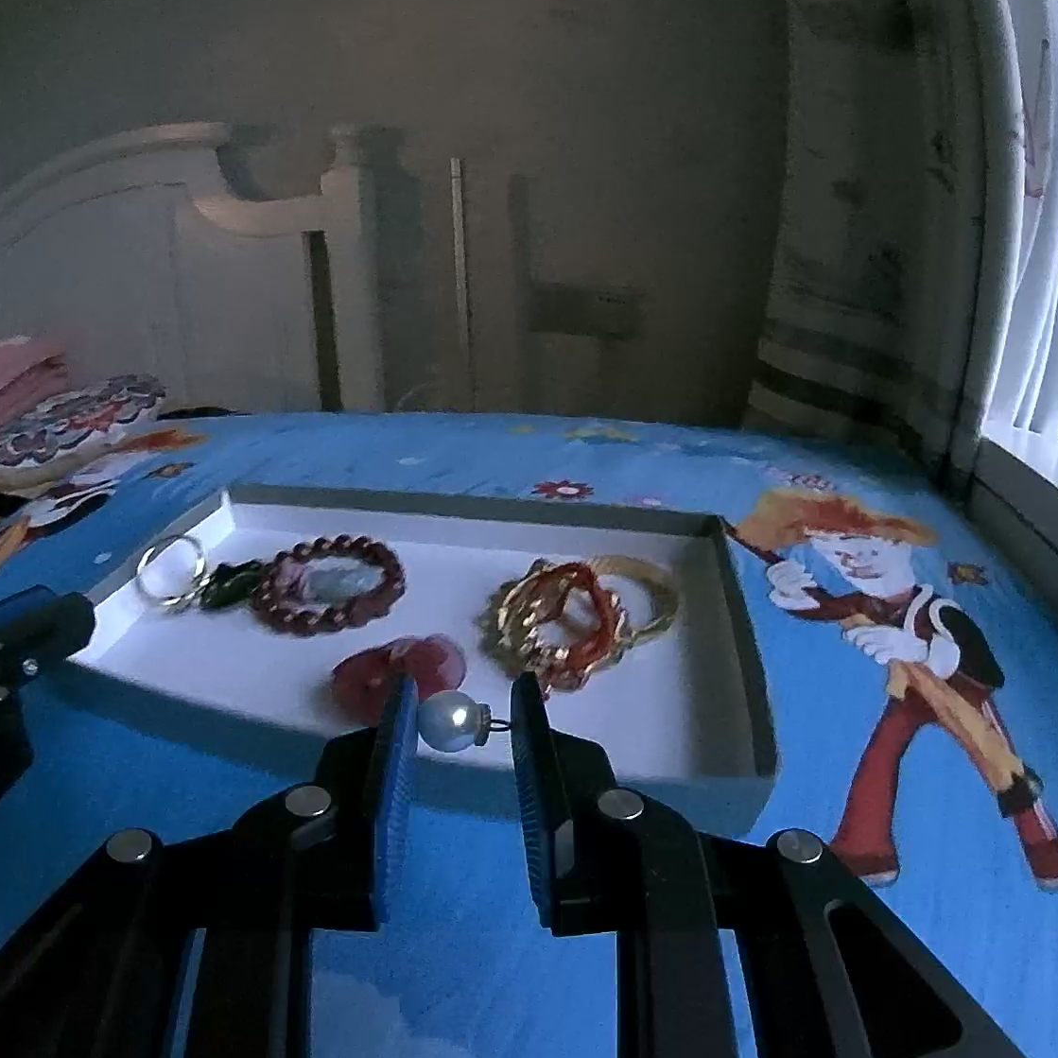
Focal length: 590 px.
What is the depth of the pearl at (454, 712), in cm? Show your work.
Actual size ≈ 1.4 cm
Opposite edges: (454, 690), (454, 752)
Size in pixels = 752 - 690 = 62 px
Depth = focal length * actual size / size in pixels = 590 * 1.4 / 62 = 13.3 cm
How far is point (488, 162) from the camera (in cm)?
81.7
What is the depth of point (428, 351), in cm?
99.1
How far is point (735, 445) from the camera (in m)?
0.476
